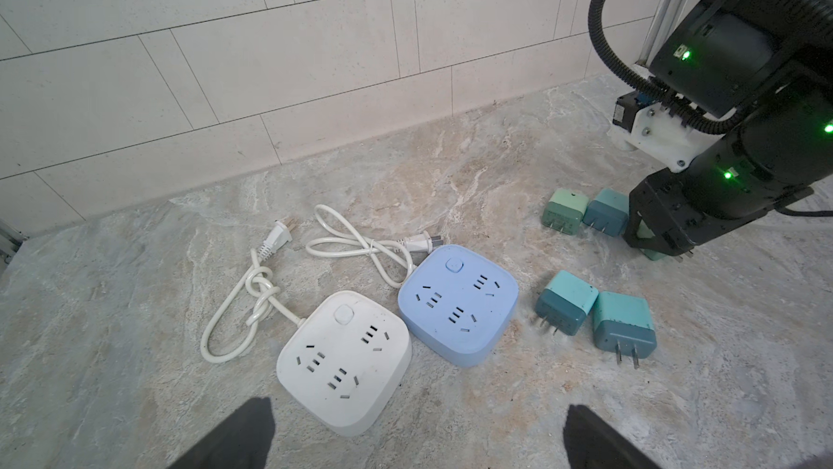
The along-axis distance from the fingertips to the white socket at (344, 357) works out to 13.6cm.
The side of the gripper that the white socket at (344, 357) is on is the left.
